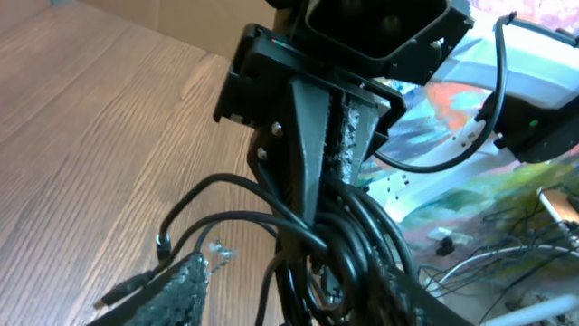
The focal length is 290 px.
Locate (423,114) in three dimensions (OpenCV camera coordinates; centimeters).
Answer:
(47.0, -17.2, 103.3)

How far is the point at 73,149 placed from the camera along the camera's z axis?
0.515 metres

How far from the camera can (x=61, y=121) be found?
0.541 meters

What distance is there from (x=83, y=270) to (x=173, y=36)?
2.256 feet

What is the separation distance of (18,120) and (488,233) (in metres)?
1.898

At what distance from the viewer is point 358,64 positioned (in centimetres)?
15.0

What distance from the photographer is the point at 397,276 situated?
0.076m

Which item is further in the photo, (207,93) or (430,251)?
(430,251)

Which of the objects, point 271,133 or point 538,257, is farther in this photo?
point 538,257

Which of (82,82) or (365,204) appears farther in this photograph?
(82,82)

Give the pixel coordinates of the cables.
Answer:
(344,227)

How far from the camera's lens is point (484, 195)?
135.2 centimetres

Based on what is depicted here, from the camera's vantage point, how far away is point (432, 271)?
1.656 metres

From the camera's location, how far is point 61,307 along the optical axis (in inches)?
14.66

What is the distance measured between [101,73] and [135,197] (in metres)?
0.341

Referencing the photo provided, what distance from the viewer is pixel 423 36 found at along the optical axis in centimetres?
12.5

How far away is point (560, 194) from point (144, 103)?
5.391 feet

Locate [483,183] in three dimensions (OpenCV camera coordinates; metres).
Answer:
(0.858, 0.088, 1.298)
